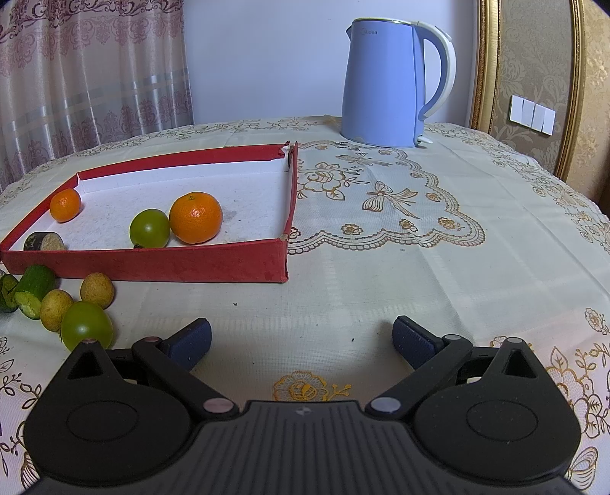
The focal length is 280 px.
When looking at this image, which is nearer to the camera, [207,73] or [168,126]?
[207,73]

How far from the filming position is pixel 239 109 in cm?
110.8

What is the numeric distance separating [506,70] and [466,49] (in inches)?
6.64

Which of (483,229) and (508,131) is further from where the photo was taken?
(508,131)

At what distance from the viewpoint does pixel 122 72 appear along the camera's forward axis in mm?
803

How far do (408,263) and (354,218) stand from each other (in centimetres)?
7.1

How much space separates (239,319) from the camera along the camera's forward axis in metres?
0.161

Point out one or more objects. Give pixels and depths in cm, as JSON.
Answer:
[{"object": "larger orange", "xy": [195, 217], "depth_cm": 20.0}, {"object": "red tray", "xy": [151, 262], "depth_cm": 16.8}, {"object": "blue kettle", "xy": [385, 83], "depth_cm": 38.3}, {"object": "small orange", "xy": [66, 205], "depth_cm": 24.3}, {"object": "table", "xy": [381, 273], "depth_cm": 19.1}, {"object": "green fruit", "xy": [150, 229], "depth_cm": 19.3}]

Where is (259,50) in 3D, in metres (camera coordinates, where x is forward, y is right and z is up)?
(0.926, -0.175, 0.813)

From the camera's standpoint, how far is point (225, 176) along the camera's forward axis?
0.315 meters

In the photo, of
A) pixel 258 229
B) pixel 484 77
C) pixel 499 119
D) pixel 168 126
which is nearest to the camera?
pixel 258 229

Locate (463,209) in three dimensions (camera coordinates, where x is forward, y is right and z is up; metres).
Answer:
(0.267, 0.171, 0.046)

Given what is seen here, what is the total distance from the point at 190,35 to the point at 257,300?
136.7 cm

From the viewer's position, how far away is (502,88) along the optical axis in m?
0.601

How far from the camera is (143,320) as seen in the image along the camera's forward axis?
0.157 metres

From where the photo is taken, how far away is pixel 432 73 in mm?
738

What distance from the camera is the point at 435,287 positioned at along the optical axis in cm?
17.9

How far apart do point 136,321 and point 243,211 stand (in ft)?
0.461
